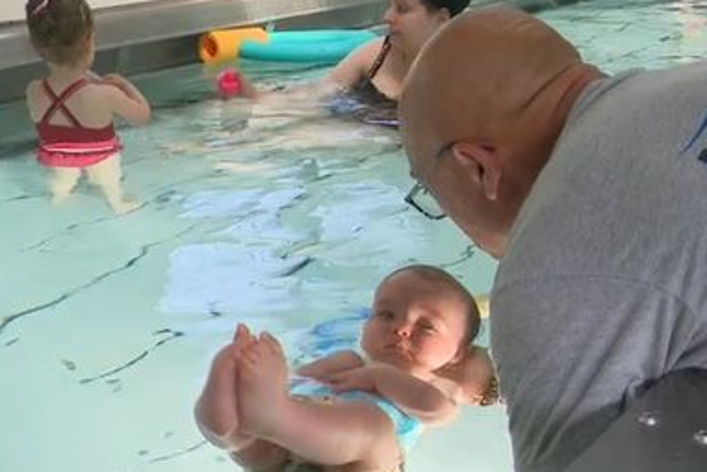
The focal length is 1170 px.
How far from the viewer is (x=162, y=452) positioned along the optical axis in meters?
2.55

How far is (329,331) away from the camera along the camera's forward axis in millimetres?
3173

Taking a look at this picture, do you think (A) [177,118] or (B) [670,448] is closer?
(B) [670,448]

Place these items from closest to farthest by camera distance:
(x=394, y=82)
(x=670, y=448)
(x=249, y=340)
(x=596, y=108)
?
1. (x=670, y=448)
2. (x=596, y=108)
3. (x=249, y=340)
4. (x=394, y=82)

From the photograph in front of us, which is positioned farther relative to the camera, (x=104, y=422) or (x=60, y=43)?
(x=60, y=43)

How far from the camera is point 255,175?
460 centimetres

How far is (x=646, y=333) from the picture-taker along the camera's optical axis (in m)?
1.24

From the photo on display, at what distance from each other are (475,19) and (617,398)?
0.53m

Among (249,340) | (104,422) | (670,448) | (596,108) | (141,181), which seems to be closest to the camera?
(670,448)

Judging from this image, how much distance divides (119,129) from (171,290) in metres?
1.98

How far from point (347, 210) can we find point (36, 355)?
1.51 m

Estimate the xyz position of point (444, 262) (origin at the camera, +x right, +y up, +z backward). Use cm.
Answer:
(29, -9, -368)

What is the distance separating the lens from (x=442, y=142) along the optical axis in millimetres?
1502

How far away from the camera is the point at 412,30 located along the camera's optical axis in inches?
205

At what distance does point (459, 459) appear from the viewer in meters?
2.55

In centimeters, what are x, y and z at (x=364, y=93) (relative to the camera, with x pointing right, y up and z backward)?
(5, 68, -559)

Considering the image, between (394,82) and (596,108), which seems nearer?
(596,108)

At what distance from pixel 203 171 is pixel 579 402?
352cm

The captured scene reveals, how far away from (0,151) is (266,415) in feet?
10.5

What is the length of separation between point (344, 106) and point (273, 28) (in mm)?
2217

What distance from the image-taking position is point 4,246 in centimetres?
380

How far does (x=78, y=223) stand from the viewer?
13.2ft

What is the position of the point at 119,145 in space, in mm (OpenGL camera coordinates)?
(-967, 372, -4807)
